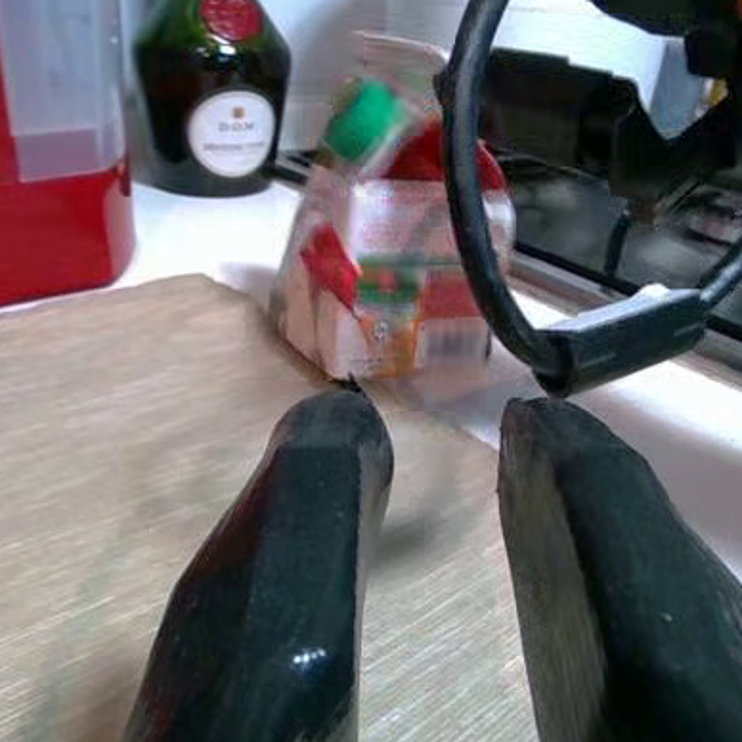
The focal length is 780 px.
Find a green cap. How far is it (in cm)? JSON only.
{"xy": [366, 121], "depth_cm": 26.5}
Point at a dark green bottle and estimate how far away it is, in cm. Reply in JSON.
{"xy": [213, 58], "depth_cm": 46.6}
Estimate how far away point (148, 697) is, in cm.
5.9
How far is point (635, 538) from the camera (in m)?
0.065
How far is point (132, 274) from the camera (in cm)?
38.0
